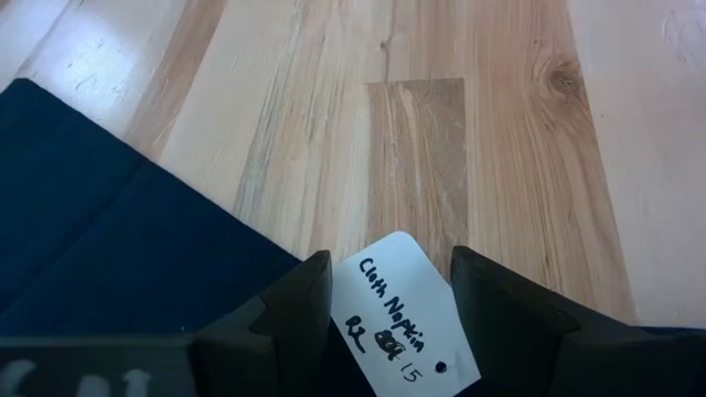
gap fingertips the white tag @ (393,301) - 1.1 cm
